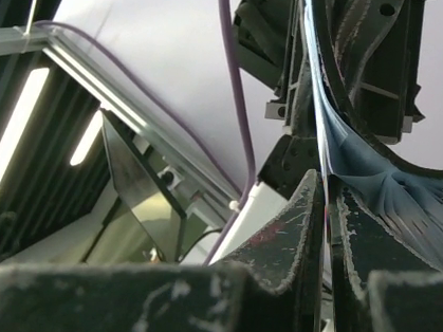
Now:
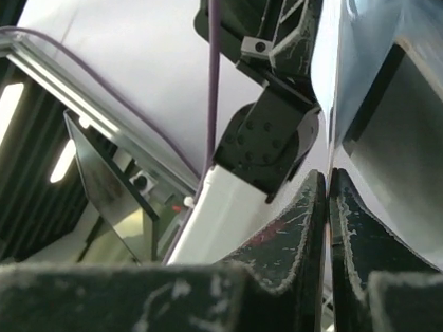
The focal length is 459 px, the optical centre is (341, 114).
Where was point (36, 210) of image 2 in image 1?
[57, 191]
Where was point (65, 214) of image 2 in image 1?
[83, 196]
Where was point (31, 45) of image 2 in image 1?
[66, 40]
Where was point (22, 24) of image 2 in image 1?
[58, 19]
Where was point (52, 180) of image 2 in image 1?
[72, 162]
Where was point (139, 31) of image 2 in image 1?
[171, 29]
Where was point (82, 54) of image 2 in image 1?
[115, 50]
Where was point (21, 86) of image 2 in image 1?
[47, 70]
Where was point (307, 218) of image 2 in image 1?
on the gripper
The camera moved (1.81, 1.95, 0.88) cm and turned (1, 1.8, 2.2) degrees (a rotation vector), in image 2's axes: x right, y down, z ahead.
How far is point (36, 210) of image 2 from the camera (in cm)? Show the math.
In image 1: (57, 191)
Lens distortion: too large to triangulate
Depth by eye: about 366.5 cm
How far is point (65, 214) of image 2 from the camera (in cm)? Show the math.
In image 1: (83, 196)
Lens distortion: small
With the camera's turn undone = (83, 196) rotated by (-1, -1.8, -2.2) degrees = (66, 216)
Shift in y = 216 - 214 = 2 px, too small to triangulate
Depth by eye: about 409.0 cm
